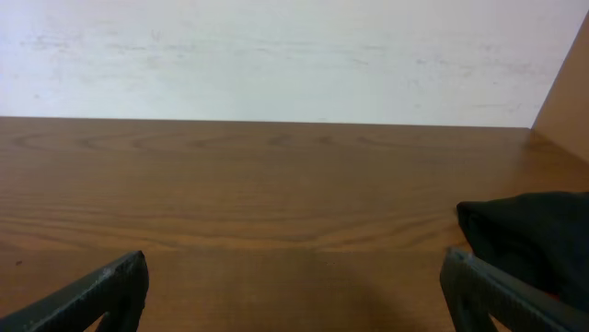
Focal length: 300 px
How far should the end effector advance along its axis to be level with the cloth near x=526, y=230? No need to be exact.

15cm

Would the gripper have to move left or right to meet the cloth?

right

